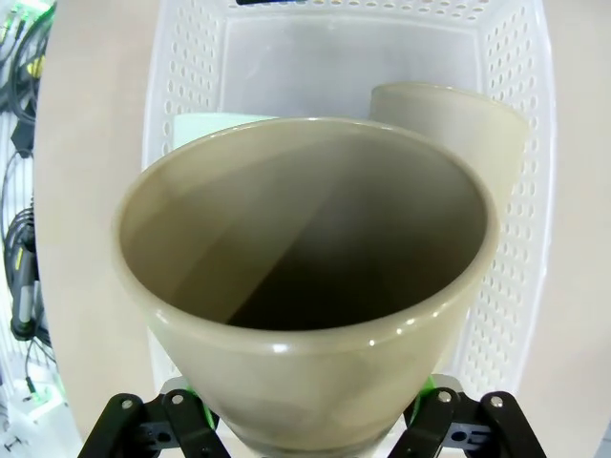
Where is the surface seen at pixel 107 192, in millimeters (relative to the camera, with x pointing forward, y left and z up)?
(252, 165, 40)

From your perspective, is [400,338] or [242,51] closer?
[400,338]

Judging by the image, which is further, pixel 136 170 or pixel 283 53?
pixel 136 170

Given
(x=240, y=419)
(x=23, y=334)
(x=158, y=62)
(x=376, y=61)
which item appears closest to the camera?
(x=240, y=419)

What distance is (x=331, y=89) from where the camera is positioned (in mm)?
219

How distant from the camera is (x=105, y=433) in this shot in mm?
79

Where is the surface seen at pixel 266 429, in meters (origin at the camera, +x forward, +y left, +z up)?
(0.081, 0.011, -0.049)

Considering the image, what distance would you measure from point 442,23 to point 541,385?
0.968ft

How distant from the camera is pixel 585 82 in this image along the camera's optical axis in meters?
0.188

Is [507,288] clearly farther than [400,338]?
Yes

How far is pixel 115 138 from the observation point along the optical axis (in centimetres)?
24.4

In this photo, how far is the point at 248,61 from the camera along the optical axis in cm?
22.3

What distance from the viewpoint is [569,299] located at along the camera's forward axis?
214mm

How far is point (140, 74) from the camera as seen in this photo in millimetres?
235

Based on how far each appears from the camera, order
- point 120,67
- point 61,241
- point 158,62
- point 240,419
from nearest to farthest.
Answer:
point 240,419
point 158,62
point 120,67
point 61,241

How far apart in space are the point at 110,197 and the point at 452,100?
0.255 m

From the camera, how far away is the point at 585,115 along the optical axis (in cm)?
19.3

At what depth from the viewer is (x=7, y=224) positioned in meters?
0.448

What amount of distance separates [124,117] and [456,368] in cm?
32.6

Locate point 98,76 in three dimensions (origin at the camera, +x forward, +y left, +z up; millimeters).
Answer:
(239, 182, 143)

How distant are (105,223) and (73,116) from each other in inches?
4.19

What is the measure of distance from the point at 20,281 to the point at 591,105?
0.717 m

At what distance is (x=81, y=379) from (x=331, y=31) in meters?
0.391
